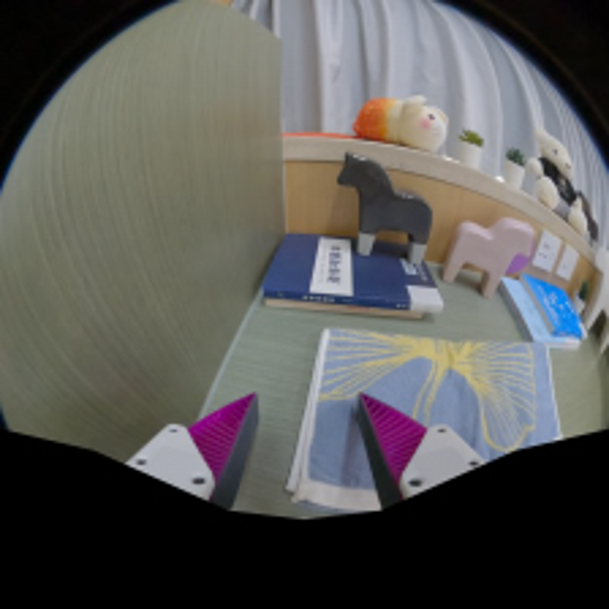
Is the surface at 161,303 less than 9 centimetres from the camera?
a: No b: Yes
Answer: a
Distance from camera: which is greater, the surface at 188,180 or the surface at 371,243?
a: the surface at 188,180 b: the surface at 371,243
Answer: b
So how far away from us is the surface at 213,254 in this picture?
a: 19.6 centimetres b: 33.3 centimetres
Answer: a
